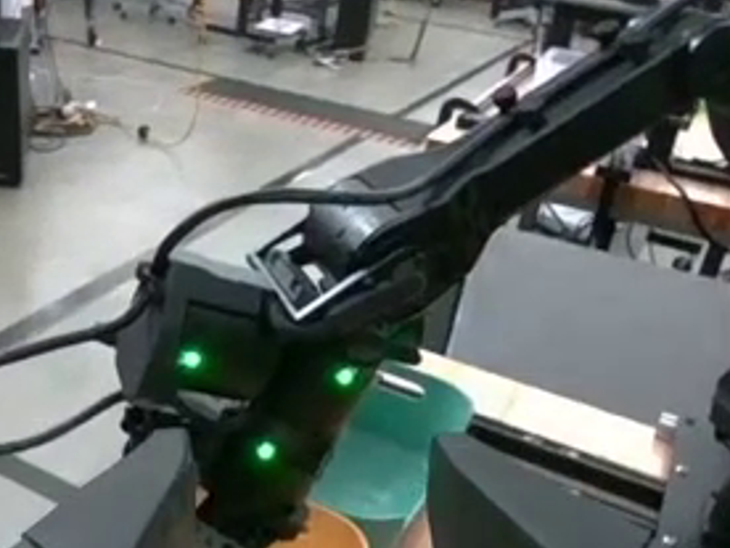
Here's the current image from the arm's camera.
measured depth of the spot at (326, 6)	568 cm
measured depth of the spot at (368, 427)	75 cm
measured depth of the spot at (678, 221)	160 cm
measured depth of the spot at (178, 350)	39 cm
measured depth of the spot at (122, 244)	297 cm
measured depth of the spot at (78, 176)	351 cm
